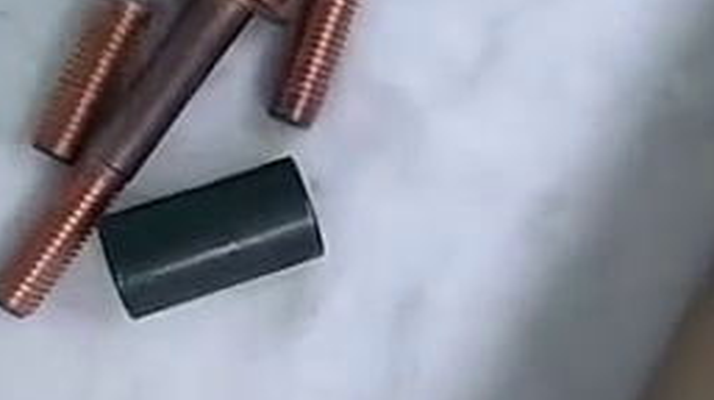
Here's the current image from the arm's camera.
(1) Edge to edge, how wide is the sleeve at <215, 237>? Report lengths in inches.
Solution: 0.7 inches
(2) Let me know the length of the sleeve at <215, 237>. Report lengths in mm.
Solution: 35 millimeters
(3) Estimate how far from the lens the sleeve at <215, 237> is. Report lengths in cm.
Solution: 20.8 centimeters
